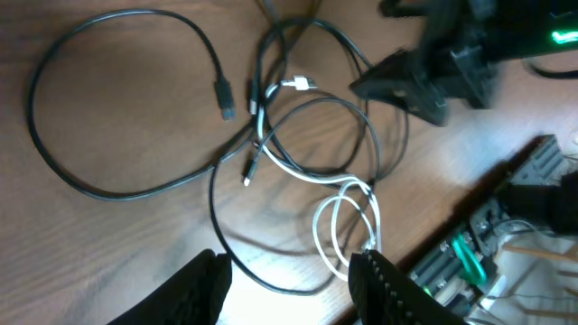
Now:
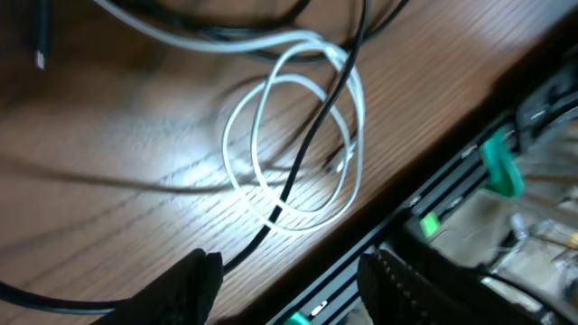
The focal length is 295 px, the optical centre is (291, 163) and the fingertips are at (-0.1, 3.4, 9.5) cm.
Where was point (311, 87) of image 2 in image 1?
[352, 202]
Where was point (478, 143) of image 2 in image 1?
[450, 243]
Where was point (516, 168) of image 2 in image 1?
[479, 263]
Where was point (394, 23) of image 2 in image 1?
[393, 171]
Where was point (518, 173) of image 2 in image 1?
[481, 267]
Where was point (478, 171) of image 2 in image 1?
[453, 263]
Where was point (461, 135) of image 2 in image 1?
[439, 238]
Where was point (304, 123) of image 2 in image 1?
[348, 222]
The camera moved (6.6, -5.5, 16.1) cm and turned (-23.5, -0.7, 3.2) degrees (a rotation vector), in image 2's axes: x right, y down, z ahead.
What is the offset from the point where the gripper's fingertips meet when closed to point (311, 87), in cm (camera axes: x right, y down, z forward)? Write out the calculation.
In image 1: (352, 202)
Lens distortion: small
Without the rotation = (352, 202) rotated by (23.5, 0.7, -3.2) degrees = (357, 75)
Disparity in x = 357 − 311 = 46 px
Pixels from centre = 357 − 291 = 66 px
Depth = (focal length × move right − pixels from centre × move ahead) ÷ disparity = (295 × 6.6 − 66 × 16.1) ÷ 46 = (1947 − 1062.6) ÷ 46 = 884.4 ÷ 46 = 19.2 cm
Right of the camera = (x − centre x) × depth ÷ focal length = (311 − 291) × 19.2 ÷ 295 = 1.3 cm
Down from the camera = (y − centre y) × depth ÷ focal length = (87 − 163) × 19.2 ÷ 295 = -4.9 cm
Offset = (right, down, depth) − fingertips = (1.3, -4.9, 19.2) − (-0.1, 3.4, 9.5) = (1.4, -8.3, 9.7) cm
If I closed now, would that point be between the fingertips? no
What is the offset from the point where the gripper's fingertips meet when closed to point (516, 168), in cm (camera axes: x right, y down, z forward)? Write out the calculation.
In image 1: (479, 263)
Lens distortion: small
Without the rotation = (479, 263) rotated by (23.5, 0.7, -3.2) degrees = (478, 128)
Disparity in y = 128 − 168 = -40 px
Pixels from centre = 128 − 163 = -35 px
Depth = (focal length × move down − pixels from centre × move ahead) ÷ disparity = (295 × (-5.5) − (-35) × 16.1) ÷ (-40) = (-1622.5 − (-563.5)) ÷ (-40) = -1059 ÷ (-40) = 26.5 cm
Right of the camera ≈ 20.5 cm
Down from the camera ≈ 0.5 cm
Offset = (right, down, depth) − fingertips = (20.5, 0.5, 26.5) − (-0.1, 3.4, 9.5) = (20.6, -2.9, 17.0) cm
If I closed now, would that point be between the fingertips? no
